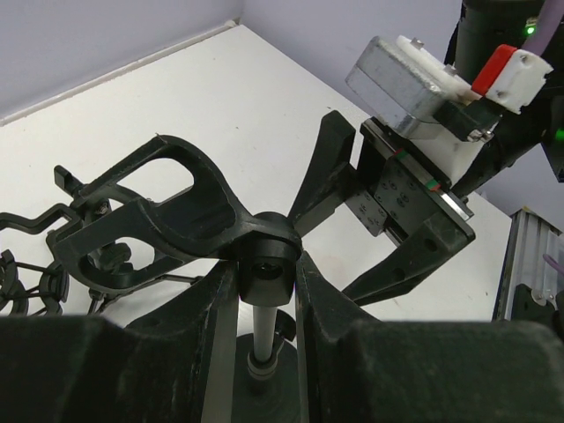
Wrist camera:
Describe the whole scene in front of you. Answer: A black part with open loops sits around the top of a metal post, above a pale tabletop. My dark gripper fingers are at the bottom of the view, and another black gripper reaches in from the right. More black parts with curved shapes are on the left.
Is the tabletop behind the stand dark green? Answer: No, the tabletop is a pale, whitish colour.
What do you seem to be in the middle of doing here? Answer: I seem to be handling a black part on a stand together with another robot gripper.
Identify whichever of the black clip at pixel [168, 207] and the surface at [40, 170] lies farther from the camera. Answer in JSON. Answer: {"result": "surface at [40, 170]"}
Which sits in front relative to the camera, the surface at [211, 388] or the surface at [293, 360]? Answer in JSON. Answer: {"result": "surface at [211, 388]"}
